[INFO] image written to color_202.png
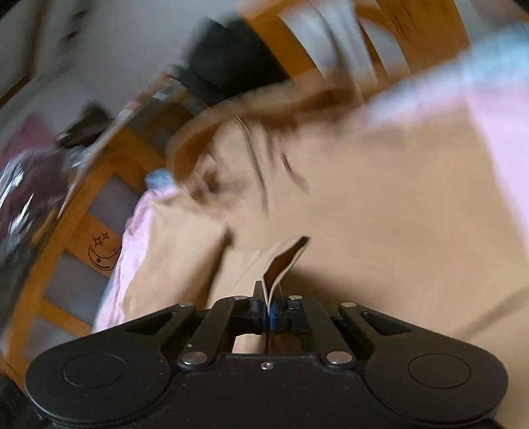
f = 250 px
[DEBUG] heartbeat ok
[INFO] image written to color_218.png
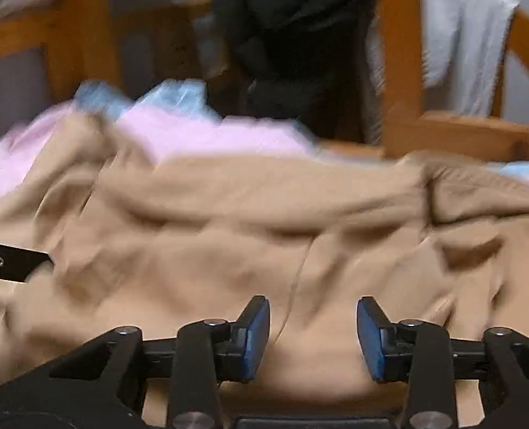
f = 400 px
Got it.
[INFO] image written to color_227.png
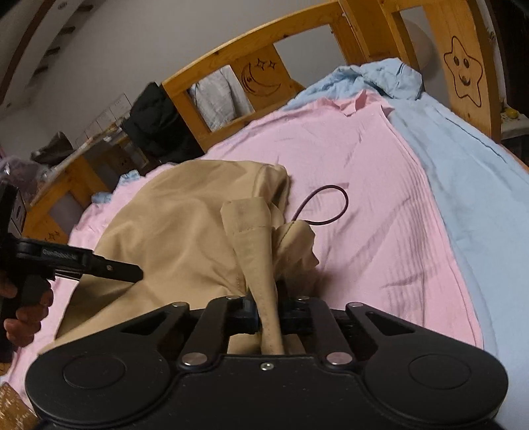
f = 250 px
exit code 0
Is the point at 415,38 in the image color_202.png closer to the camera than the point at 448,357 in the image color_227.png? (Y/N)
N
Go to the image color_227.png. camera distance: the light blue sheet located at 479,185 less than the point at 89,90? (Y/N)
Y
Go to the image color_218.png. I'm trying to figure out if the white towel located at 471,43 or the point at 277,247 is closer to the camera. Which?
the point at 277,247
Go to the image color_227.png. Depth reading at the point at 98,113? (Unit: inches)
83.1 inches
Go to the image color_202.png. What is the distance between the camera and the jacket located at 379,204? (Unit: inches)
7.8 inches
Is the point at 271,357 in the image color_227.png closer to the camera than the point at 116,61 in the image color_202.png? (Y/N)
Y
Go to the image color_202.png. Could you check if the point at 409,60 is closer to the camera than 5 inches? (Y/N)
N
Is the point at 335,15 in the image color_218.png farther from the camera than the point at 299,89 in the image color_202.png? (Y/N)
Y
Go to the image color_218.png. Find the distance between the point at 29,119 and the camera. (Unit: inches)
23.2 inches
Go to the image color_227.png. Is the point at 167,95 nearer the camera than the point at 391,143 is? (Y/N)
N
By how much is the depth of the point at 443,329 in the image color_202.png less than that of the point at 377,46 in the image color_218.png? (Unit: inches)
23.3 inches
